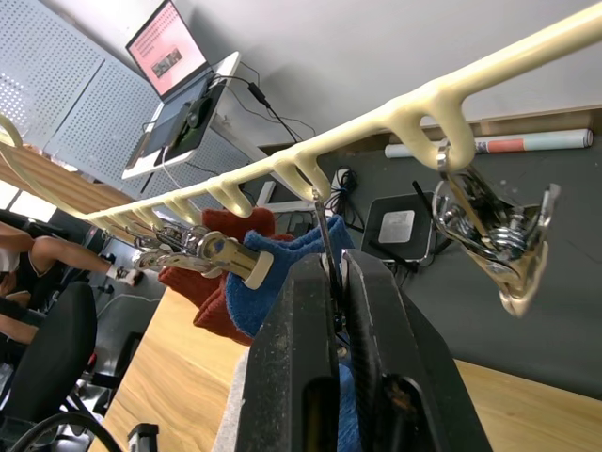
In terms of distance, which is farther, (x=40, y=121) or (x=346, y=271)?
(x=40, y=121)

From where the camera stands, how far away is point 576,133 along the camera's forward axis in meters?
0.957

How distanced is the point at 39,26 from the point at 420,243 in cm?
159.7

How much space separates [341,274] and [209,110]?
106.7cm

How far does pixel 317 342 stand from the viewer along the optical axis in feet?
0.211

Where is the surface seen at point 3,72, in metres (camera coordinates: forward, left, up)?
(1.340, 1.103, 0.562)

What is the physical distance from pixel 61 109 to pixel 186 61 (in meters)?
0.628

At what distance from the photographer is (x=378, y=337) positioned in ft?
0.212

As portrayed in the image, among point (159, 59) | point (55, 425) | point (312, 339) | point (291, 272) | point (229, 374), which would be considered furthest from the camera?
point (159, 59)

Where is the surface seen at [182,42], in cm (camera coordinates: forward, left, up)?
(120.3, 39.3, 60.2)

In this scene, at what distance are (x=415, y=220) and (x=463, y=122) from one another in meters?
1.069

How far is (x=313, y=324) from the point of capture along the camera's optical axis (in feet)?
0.221

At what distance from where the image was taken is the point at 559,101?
0.920 m

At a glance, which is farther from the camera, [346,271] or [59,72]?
[59,72]

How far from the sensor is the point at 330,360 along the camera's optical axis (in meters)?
0.062

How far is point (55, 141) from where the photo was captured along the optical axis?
1.470 metres

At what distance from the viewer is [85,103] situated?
150.7cm

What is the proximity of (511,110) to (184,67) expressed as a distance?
104.5 cm

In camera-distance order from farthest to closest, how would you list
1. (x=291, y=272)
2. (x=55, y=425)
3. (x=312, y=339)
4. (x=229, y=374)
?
1. (x=229, y=374)
2. (x=55, y=425)
3. (x=291, y=272)
4. (x=312, y=339)

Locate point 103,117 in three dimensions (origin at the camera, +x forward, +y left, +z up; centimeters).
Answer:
(155.7, 84.7, 46.1)

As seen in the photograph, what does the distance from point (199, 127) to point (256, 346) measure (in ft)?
3.508

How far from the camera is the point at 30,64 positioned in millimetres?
1382
